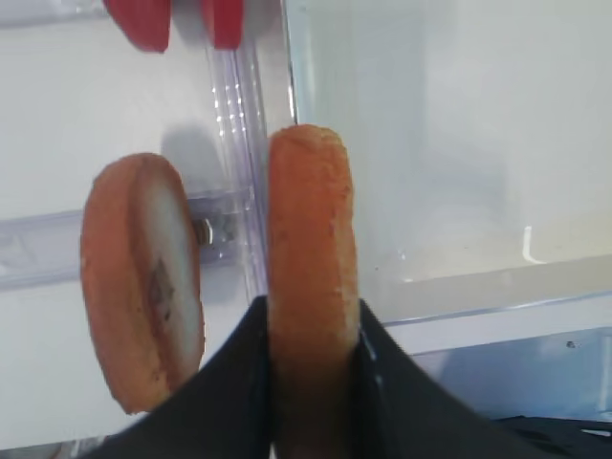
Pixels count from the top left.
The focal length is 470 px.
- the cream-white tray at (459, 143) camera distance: 23.1 cm
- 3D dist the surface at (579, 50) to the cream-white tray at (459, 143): 6.8 cm
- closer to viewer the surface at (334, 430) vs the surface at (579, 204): the surface at (334, 430)
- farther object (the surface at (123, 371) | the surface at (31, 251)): the surface at (31, 251)
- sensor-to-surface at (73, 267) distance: 23.5 cm
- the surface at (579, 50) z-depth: 22.1 cm
